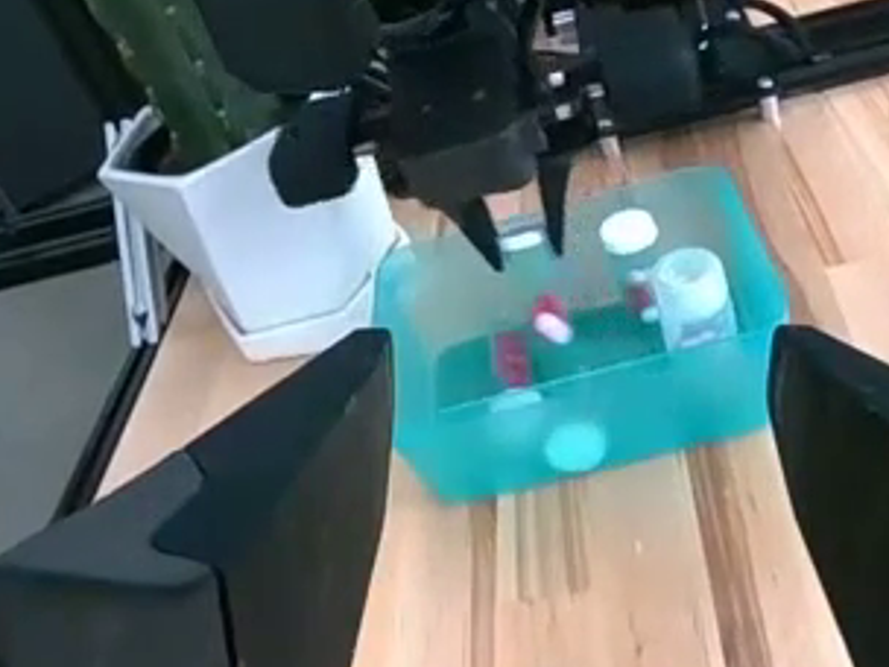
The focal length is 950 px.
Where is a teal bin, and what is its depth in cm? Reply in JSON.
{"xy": [624, 402], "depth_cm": 40.6}
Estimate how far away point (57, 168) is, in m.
2.904
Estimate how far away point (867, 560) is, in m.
0.083
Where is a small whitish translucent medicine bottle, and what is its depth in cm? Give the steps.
Position in the image: (633, 232)
Endpoints: (630, 209), (630, 308)
Apparent size = 308 - 209 = 99 px
True size ≈ 5.2 cm
Distance = focal length * true size / apparent size = 950 * 5.2 / 99 = 49.9 cm
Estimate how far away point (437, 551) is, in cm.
41.5
